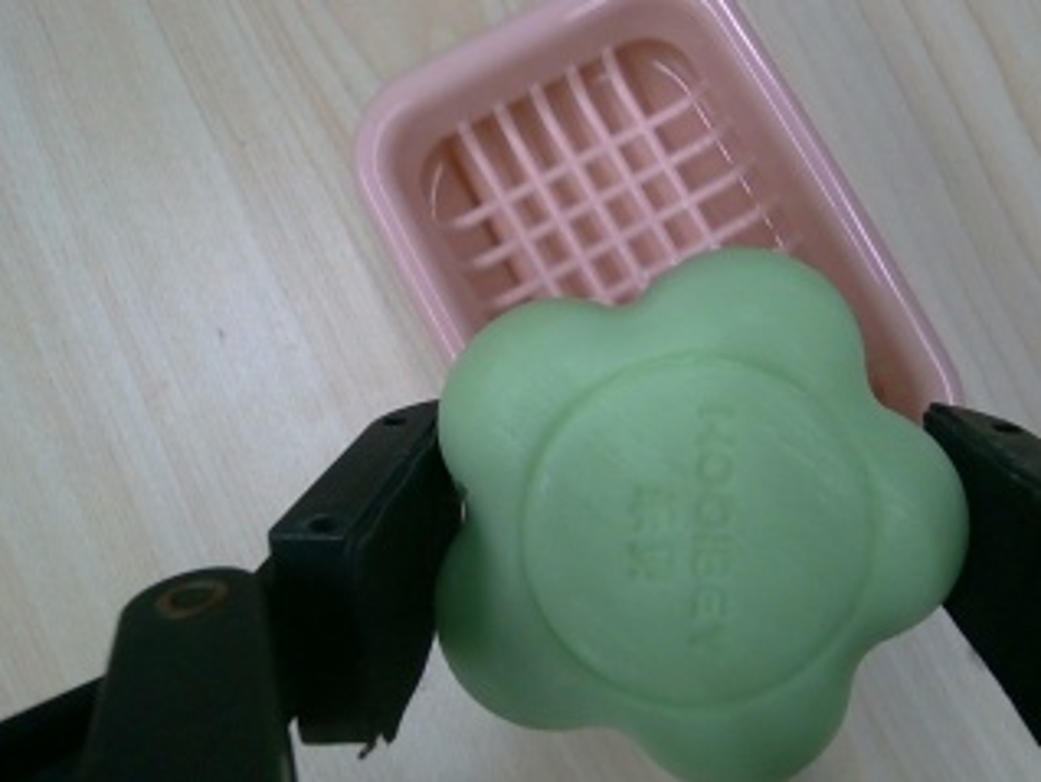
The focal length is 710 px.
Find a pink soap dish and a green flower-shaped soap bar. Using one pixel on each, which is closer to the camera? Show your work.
Pink soap dish: at (597, 148), depth ≈ 15.5 cm
Green flower-shaped soap bar: at (712, 534), depth ≈ 6.7 cm
Comparison: 6.7 < 15.5
Closer to the camera: green flower-shaped soap bar
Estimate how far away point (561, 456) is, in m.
0.067
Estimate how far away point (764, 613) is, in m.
0.068
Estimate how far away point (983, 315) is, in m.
0.169
